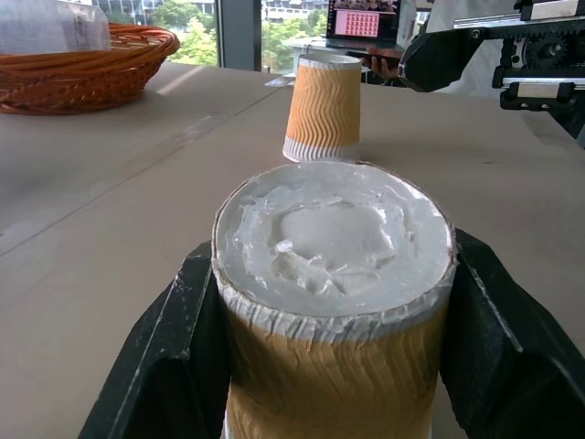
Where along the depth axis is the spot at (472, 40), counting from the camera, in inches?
Around 7.3 inches.
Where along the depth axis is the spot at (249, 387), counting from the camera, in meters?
Around 0.074 meters.
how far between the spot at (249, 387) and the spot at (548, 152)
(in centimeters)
Around 41.6 centimeters.
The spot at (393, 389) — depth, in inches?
Around 2.7 inches.
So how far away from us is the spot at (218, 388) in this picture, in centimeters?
Around 6.9 centimeters.
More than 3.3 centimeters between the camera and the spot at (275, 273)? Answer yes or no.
Yes.
